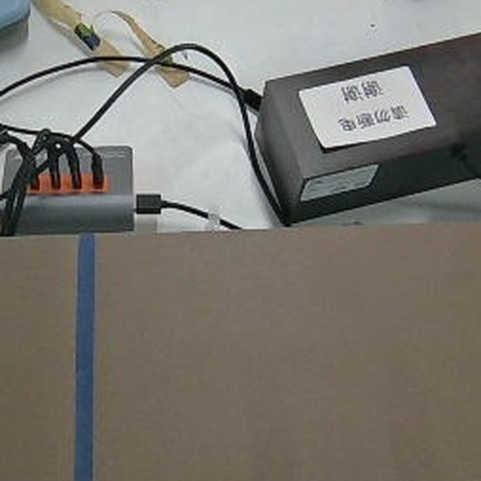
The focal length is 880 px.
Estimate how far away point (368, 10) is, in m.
0.704
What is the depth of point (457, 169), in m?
0.614
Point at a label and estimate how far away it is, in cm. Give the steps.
Position in the image: (379, 105)
Opposite edges: (311, 122), (421, 94)
Span in pixels = sqrt((421 - 311)**2 + (122 - 94)**2) = 114 px
True span ~ 7.8 cm
Distance = focal length * true span / span in pixels = 880 * 7.8 / 114 = 60.2 cm
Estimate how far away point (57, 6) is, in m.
0.698
